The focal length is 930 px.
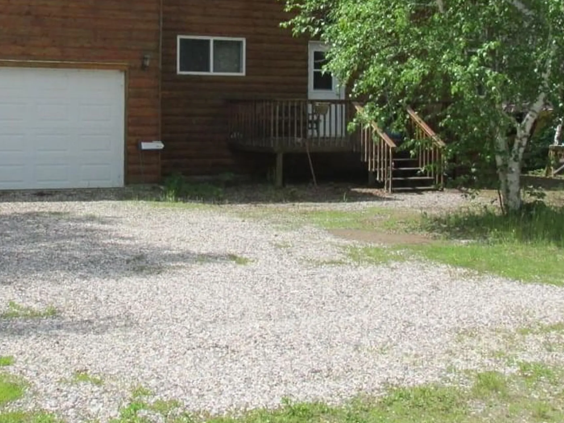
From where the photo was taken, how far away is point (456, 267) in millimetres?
9362

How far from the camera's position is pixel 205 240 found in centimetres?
1067

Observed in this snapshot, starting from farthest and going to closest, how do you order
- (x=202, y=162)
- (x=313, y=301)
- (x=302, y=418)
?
(x=202, y=162) > (x=313, y=301) > (x=302, y=418)

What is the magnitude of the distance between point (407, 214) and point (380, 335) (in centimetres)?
708

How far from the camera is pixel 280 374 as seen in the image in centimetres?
557

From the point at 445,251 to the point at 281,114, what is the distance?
21.7 feet

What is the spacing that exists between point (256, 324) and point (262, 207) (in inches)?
295

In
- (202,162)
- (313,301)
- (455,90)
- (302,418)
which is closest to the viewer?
(302,418)

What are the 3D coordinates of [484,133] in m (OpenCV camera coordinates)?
(2.61, -1.03, 12.32)

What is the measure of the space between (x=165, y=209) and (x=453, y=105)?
4.35 metres

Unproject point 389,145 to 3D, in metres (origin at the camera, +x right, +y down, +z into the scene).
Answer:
(1.78, -1.11, 15.77)

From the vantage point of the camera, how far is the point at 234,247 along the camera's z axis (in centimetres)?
1021

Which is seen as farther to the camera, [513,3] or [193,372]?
[513,3]

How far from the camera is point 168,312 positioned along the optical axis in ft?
23.1

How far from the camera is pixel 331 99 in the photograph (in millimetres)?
17112

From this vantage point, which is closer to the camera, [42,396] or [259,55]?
[42,396]

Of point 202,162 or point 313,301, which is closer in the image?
point 313,301

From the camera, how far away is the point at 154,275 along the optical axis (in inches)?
333

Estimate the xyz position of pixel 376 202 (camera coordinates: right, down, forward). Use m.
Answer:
(1.51, -0.17, 15.28)

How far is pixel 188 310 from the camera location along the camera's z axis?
7.10m

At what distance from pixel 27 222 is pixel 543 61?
22.1 feet

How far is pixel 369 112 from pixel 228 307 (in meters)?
5.83

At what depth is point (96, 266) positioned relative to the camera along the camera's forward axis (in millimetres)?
8828
